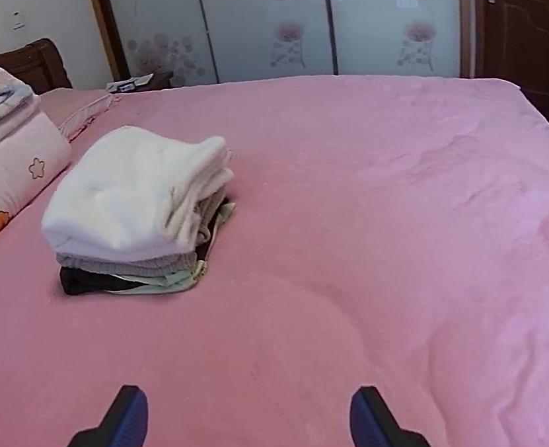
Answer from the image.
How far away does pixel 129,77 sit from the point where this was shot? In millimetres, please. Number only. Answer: 2476
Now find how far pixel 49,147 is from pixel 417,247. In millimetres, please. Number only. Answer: 1041
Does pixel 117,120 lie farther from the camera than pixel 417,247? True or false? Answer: True.
